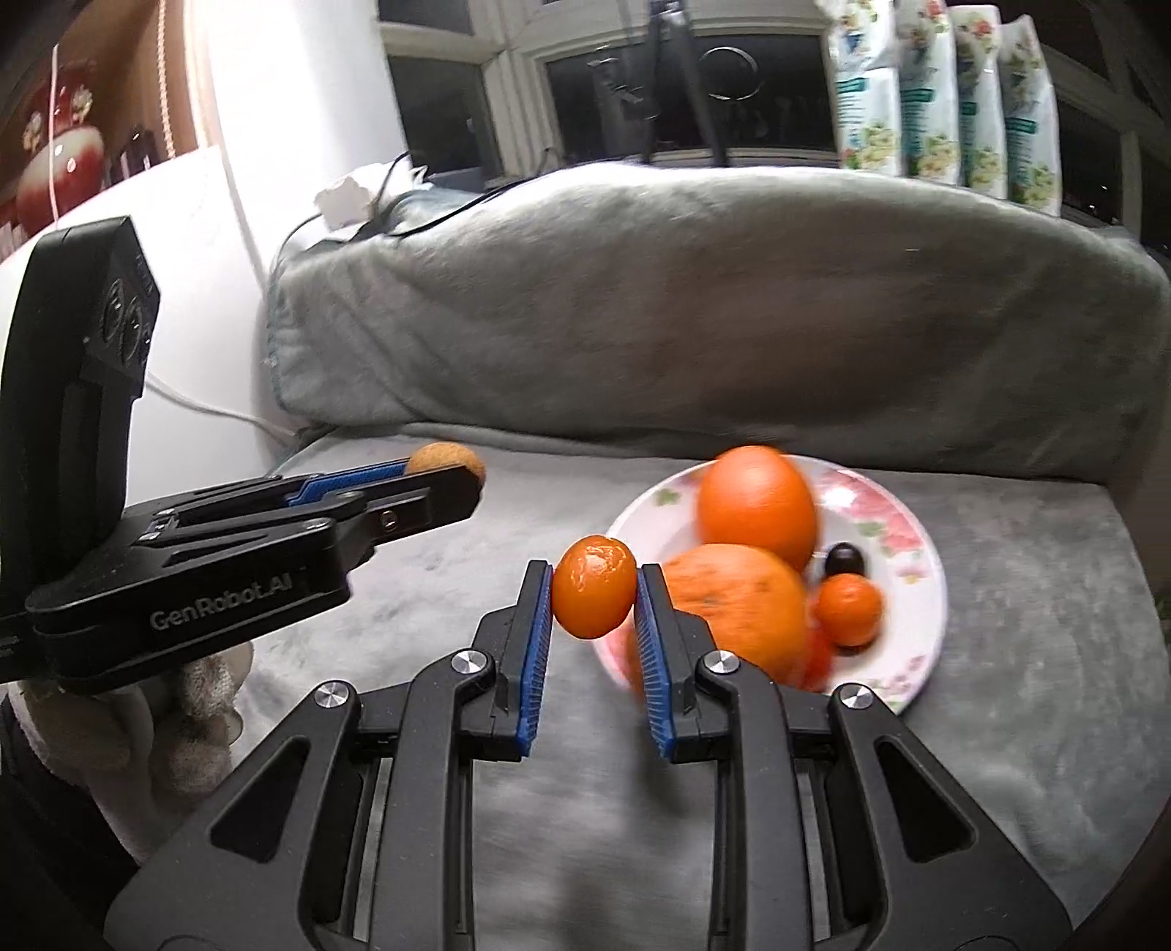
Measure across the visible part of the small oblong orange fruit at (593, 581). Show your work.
Real size ≈ 2.8 cm
Opposite edges: (593, 535), (593, 638)
Size in pixels = 638 - 535 = 103 px
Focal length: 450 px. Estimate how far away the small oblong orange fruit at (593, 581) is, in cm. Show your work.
Depth = focal length · real size / size in pixels = 450 · 2.8 / 103 = 12.2 cm
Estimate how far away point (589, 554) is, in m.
0.12
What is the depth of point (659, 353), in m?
0.27
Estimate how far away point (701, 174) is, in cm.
22.0
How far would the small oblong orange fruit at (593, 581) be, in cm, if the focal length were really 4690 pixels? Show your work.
Depth = focal length · real size / size in pixels = 4690 · 2.8 / 103 = 127.5 cm
